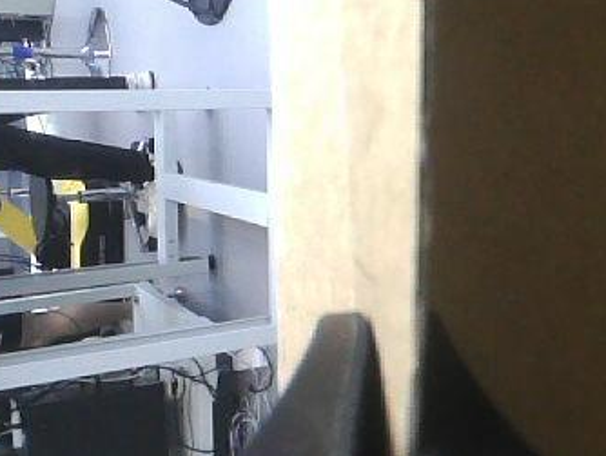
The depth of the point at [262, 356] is 2423 millimeters.
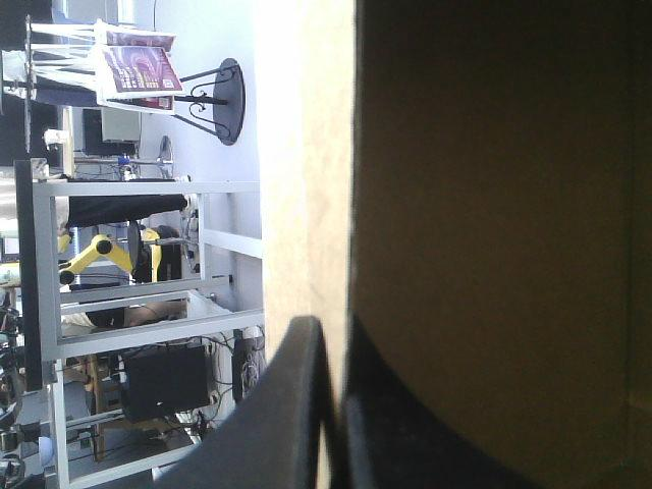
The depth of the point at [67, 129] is 3136 millimeters.
